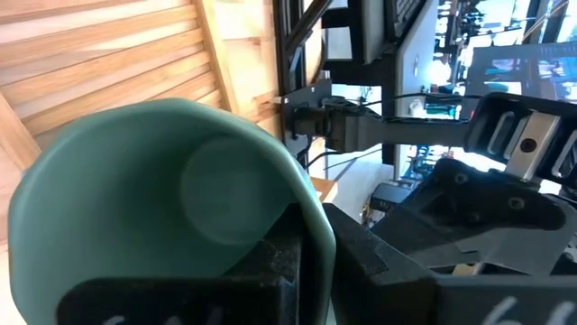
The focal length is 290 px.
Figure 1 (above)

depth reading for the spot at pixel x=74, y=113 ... 26.5cm
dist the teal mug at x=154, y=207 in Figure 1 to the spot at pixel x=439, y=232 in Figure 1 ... 13.2cm
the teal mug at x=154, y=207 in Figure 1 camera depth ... 13.5cm
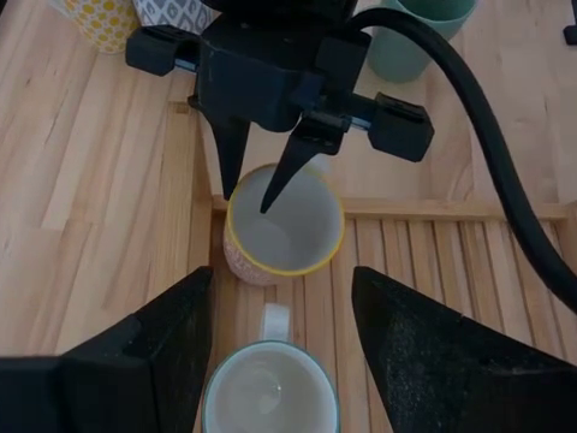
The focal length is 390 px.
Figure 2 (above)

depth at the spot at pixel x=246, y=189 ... 28.4cm
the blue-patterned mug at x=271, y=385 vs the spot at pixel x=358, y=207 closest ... the blue-patterned mug at x=271, y=385
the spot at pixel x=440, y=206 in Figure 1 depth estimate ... 14.9cm
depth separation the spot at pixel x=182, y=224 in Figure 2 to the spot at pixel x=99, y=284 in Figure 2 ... 13.1cm
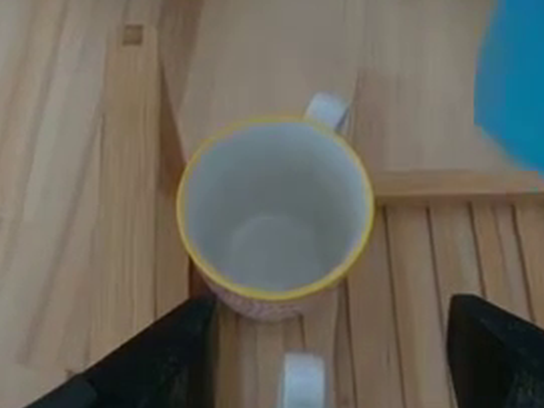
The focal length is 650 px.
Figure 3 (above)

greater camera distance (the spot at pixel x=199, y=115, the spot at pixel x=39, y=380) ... the spot at pixel x=199, y=115
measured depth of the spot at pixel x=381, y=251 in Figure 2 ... 40.1cm
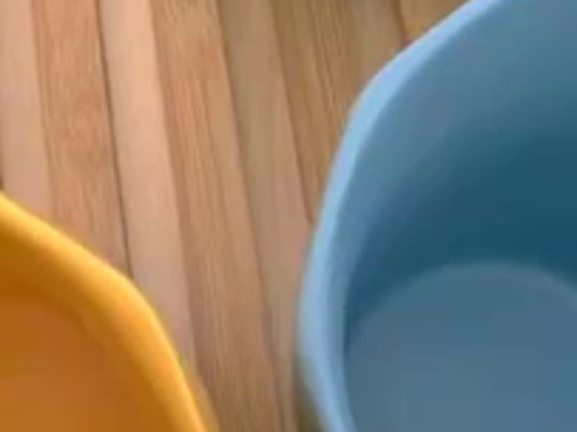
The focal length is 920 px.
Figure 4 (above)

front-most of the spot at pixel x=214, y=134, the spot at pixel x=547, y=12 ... the spot at pixel x=547, y=12
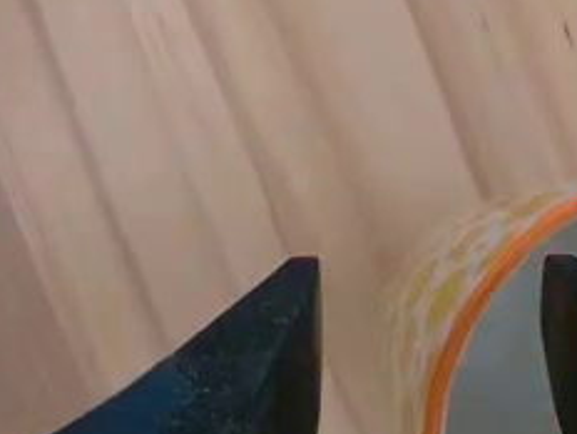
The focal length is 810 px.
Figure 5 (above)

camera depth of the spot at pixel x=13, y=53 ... 21.0cm
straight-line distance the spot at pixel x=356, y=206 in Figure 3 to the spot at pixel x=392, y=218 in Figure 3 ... 11.2cm
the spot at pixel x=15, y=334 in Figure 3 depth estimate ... 36.6cm
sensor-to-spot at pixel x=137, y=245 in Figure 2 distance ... 37.0cm
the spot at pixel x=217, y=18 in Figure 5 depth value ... 21.2cm
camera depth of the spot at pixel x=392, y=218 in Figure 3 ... 40.0cm
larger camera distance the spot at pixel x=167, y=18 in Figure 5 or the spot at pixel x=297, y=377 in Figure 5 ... the spot at pixel x=167, y=18 in Figure 5
